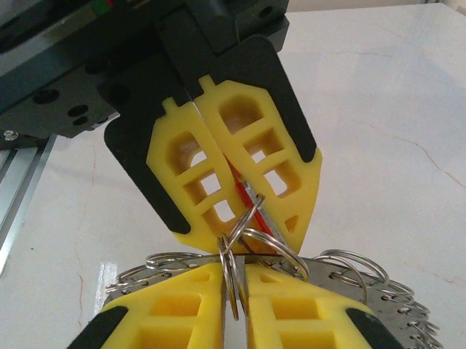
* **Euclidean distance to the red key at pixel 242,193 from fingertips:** 3 centimeters
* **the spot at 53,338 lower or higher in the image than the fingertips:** lower
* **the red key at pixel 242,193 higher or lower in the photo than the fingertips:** higher
